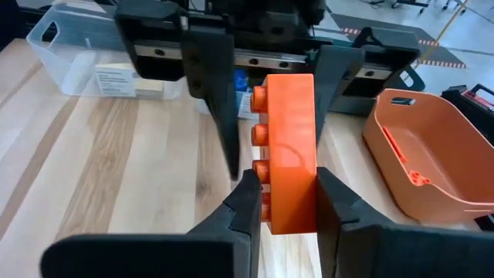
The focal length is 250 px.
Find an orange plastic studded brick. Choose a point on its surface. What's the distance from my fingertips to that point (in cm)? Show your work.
Where the fingertips would meet: pixel (275, 182), depth ≈ 10.9 cm
Orange plastic studded brick: pixel (282, 100), depth ≈ 10.0 cm
Forward = object depth − fingertip depth = 10.0 − 10.9 = -0.9 cm
Right of the fingertips ≈ 0.2 cm
Down from the fingertips ≈ -3.4 cm
Total distance = √(forward² + right² + down²) = √((-0.9)² + 0.2² + (-3.4)²) = 3.5 cm
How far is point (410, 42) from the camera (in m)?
0.150
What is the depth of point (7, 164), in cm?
28.3
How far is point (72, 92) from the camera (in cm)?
36.8
